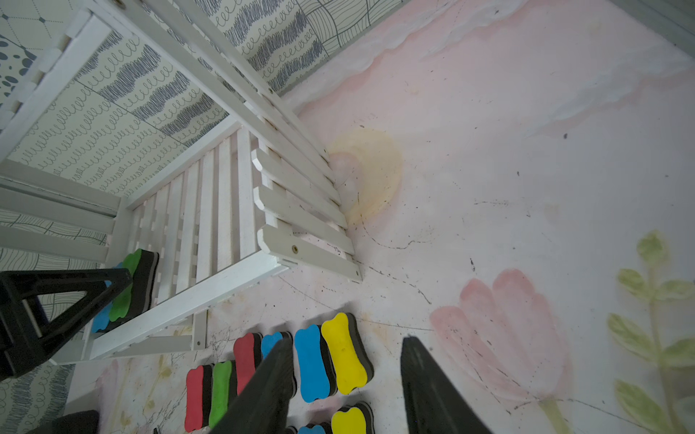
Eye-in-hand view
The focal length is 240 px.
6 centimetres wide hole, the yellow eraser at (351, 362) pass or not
yep
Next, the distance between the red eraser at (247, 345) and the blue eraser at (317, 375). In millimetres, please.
About 118 millimetres apart.
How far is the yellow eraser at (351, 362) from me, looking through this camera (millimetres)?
It's roughly 258 millimetres from the lens.
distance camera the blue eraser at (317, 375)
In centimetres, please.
It's roughly 27.2 centimetres from the lens.
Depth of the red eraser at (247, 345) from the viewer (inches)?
Estimated at 13.1 inches.
